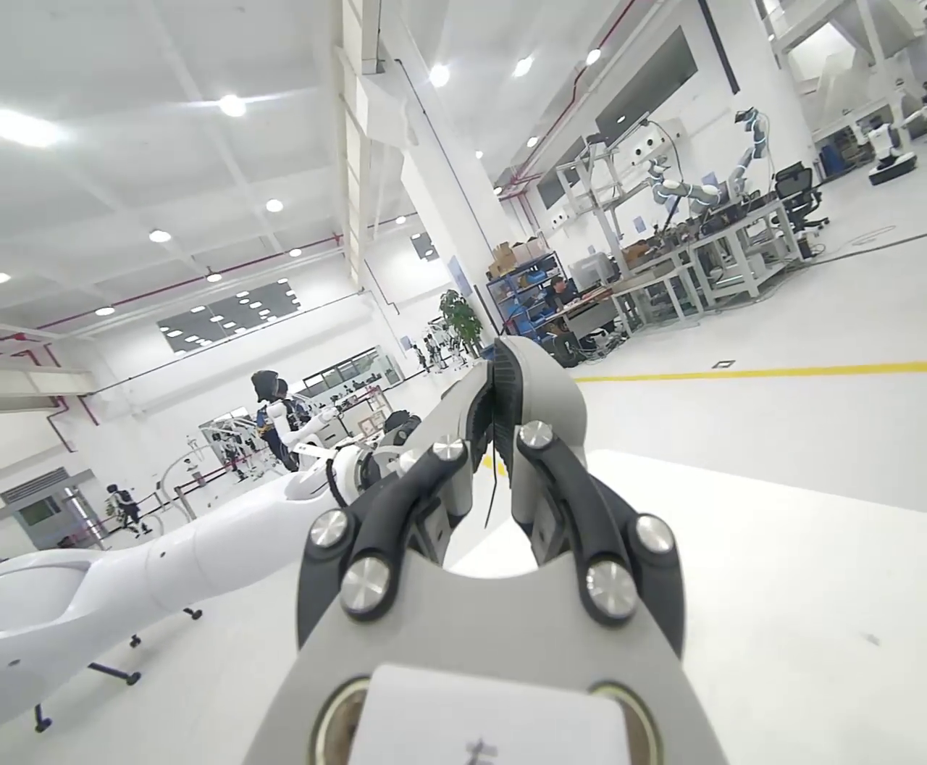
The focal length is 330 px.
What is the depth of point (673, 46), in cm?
493.9
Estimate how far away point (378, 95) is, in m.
3.846
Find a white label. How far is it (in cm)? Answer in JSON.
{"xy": [420, 716], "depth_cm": 4.2}
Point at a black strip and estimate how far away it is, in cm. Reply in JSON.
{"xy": [735, 86], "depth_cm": 470.6}
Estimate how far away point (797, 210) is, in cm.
382.5
